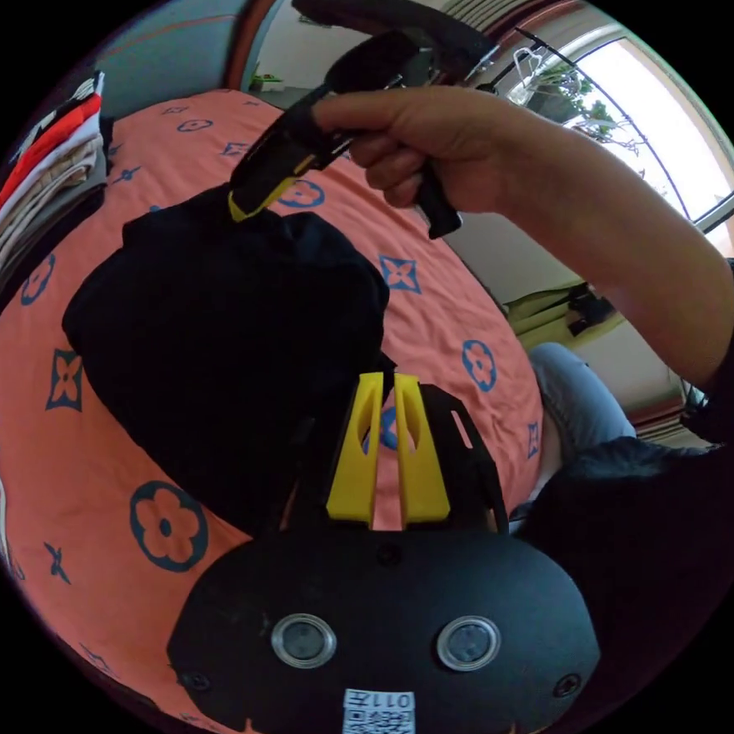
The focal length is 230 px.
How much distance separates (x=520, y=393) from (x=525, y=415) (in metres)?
0.037

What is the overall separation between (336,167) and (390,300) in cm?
28.4

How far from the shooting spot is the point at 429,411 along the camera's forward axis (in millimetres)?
95

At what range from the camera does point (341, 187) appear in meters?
0.303

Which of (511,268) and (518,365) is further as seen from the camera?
(511,268)

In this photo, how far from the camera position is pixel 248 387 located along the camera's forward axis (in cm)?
16.3

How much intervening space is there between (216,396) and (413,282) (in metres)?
0.259

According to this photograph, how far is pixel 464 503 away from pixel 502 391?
0.996 ft

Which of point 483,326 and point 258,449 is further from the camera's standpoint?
point 483,326

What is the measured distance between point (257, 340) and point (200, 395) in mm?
61

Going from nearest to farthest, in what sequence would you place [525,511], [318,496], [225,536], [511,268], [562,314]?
[318,496] < [225,536] < [525,511] < [562,314] < [511,268]

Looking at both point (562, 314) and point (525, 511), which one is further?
point (562, 314)

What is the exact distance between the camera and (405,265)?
0.296m

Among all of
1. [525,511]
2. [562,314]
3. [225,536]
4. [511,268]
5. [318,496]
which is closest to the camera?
[318,496]

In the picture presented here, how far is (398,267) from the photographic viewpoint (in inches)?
11.40

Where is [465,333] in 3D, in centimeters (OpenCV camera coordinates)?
(13.6, -4.7, 30.6)

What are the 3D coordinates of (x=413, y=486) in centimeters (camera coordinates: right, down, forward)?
(1.4, 3.7, 6.7)

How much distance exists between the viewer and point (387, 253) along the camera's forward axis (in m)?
0.290

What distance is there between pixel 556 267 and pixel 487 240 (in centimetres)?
40.2

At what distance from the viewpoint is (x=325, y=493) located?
6.6cm

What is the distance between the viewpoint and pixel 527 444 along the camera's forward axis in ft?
1.030

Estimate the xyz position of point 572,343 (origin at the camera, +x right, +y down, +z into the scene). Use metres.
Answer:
(0.811, -0.099, 0.705)

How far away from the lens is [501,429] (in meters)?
0.287
